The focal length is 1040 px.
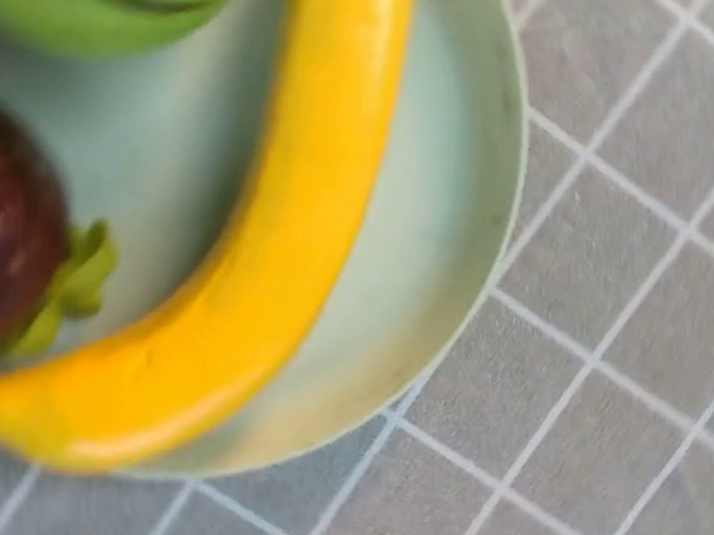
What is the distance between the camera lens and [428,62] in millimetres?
291

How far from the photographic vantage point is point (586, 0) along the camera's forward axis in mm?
293

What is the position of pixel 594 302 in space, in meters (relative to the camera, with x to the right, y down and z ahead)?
(0.070, 0.010, 0.302)

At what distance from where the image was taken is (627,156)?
0.297 meters

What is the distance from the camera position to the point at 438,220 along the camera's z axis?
296mm

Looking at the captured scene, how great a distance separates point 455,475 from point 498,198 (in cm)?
8.5

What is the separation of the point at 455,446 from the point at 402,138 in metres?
0.092

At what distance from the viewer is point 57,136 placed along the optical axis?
0.293m

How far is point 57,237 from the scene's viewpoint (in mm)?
259

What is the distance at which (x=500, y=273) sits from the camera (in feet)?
0.986

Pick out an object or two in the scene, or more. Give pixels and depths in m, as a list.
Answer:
- banana [277, 216]: 0.265 m
- plate [459, 199]: 0.294 m

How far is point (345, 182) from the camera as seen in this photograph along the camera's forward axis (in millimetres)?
263

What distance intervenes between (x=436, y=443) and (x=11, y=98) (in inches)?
5.99

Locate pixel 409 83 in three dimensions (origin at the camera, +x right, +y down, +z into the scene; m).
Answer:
(0.015, -0.051, 0.292)

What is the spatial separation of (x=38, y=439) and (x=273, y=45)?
0.121 metres
